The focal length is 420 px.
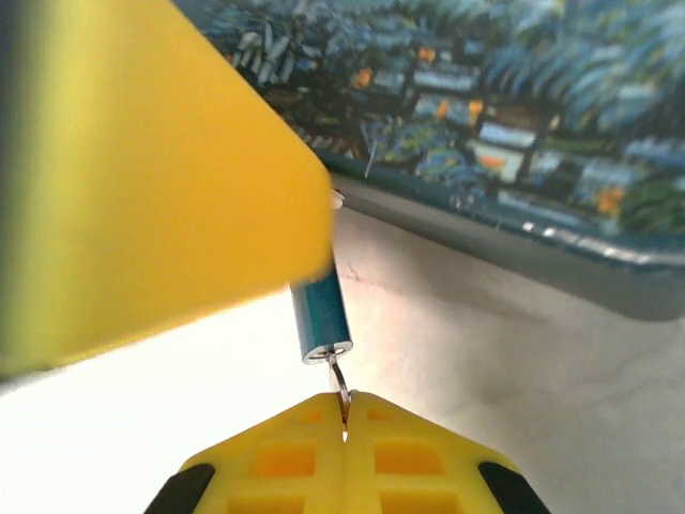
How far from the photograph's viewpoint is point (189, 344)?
0.615 ft

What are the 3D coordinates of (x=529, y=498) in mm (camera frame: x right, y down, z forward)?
(25, 32, 55)

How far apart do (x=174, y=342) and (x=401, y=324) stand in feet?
0.379

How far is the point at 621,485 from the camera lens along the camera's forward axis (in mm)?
93

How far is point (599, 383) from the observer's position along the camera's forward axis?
0.324 ft

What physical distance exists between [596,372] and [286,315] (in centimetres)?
10.0

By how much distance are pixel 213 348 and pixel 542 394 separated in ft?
0.417

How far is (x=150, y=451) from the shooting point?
0.188 meters

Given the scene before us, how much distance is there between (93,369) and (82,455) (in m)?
0.044

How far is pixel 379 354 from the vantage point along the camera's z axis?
13.3cm

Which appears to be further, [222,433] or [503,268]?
[222,433]

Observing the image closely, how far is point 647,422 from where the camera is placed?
0.093 m

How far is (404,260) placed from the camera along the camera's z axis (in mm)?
135

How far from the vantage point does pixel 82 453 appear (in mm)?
219

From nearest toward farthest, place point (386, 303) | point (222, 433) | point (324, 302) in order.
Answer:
point (324, 302) < point (386, 303) < point (222, 433)

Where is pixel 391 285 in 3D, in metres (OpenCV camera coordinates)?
(0.017, 0.009, 0.136)

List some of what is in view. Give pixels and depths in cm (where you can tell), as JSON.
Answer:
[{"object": "Starry Night box", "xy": [599, 129]}, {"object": "teal padlock", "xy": [321, 316], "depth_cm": 9.1}, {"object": "key", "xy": [339, 383]}]

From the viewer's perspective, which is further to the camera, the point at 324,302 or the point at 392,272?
the point at 392,272
